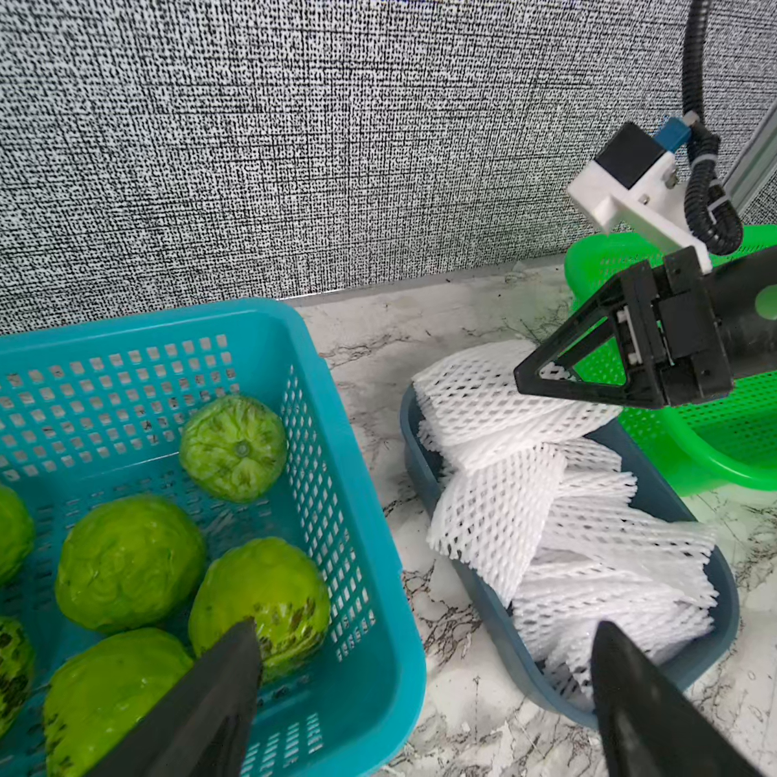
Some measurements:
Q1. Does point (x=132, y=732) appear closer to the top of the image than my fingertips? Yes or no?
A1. No

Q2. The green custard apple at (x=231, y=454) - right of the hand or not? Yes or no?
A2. No

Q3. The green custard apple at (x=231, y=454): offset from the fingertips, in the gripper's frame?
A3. 119 mm to the left, 70 mm down, 172 mm forward

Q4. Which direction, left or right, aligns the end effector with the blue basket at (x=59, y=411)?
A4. Left

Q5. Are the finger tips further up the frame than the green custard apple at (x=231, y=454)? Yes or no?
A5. No

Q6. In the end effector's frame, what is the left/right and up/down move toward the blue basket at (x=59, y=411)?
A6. 229 mm to the left, 46 mm down

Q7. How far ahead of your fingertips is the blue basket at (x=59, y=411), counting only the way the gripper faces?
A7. Around 182 mm

